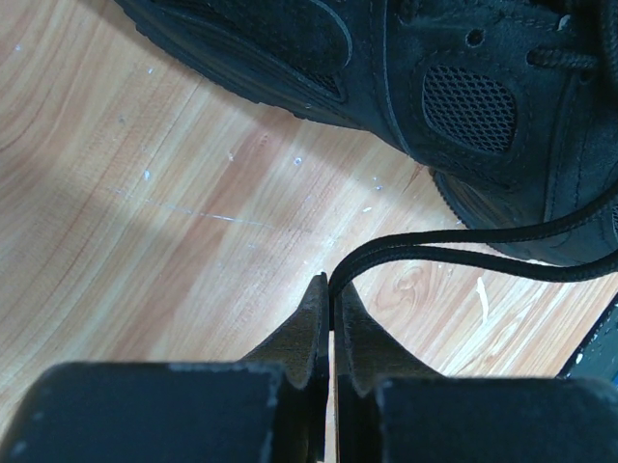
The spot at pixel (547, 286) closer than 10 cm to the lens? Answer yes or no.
No

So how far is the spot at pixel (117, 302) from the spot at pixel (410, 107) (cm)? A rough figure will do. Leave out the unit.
13

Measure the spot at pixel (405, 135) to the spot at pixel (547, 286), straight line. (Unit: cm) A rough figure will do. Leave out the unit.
20

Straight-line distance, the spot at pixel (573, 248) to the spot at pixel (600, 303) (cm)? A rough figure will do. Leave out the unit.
20

